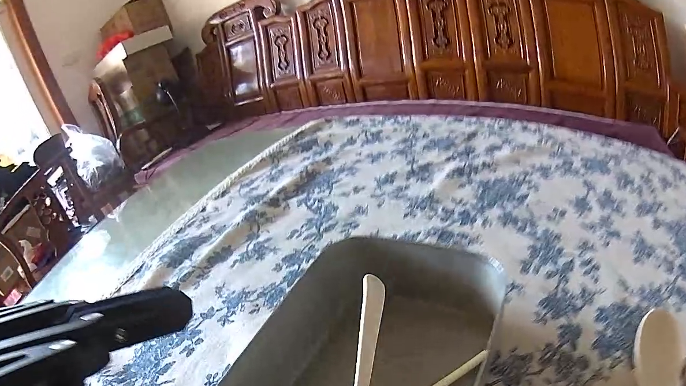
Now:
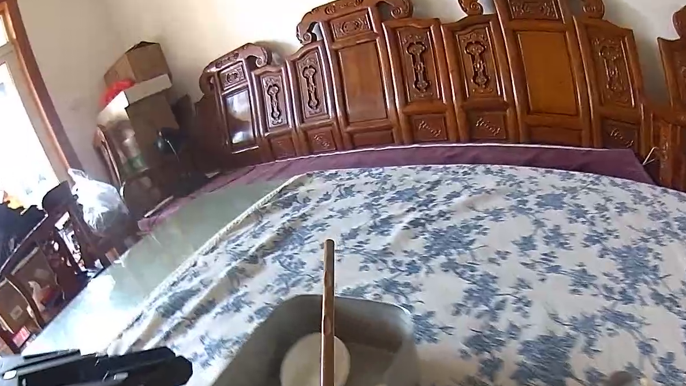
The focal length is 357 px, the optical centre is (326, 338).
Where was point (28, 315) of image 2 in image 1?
[18, 275]
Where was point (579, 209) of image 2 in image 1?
[625, 177]
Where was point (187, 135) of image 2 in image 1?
[188, 88]
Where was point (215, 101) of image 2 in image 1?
[218, 52]
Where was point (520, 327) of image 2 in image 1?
[592, 292]
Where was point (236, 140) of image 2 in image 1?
[239, 92]
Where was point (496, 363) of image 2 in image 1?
[575, 330]
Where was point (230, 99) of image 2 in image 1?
[234, 50]
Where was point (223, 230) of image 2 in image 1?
[234, 174]
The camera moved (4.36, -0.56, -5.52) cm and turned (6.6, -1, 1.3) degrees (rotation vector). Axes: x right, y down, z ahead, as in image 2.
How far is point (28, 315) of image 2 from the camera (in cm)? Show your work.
Same point in image 1: (18, 275)
Lens distortion: too large to triangulate
Depth by eye ≈ 107.1 cm
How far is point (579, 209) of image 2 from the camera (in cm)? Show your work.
Same point in image 1: (625, 177)
Lens distortion: too large to triangulate
Depth by eye ≈ 37.2 cm
